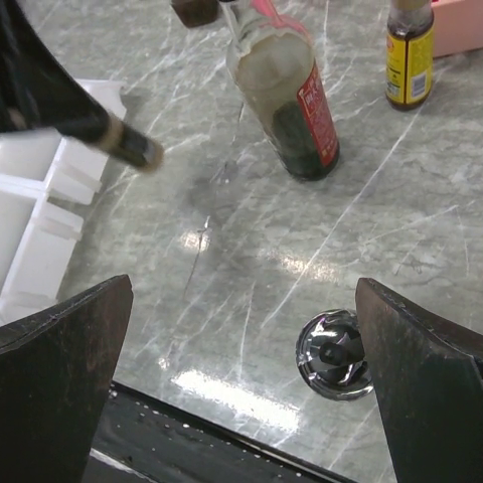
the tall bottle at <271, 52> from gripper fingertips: 18.8 centimeters
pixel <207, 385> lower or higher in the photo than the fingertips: lower
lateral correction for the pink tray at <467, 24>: right
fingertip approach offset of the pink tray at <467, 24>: 31.5 centimeters
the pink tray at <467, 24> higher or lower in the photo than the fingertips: higher
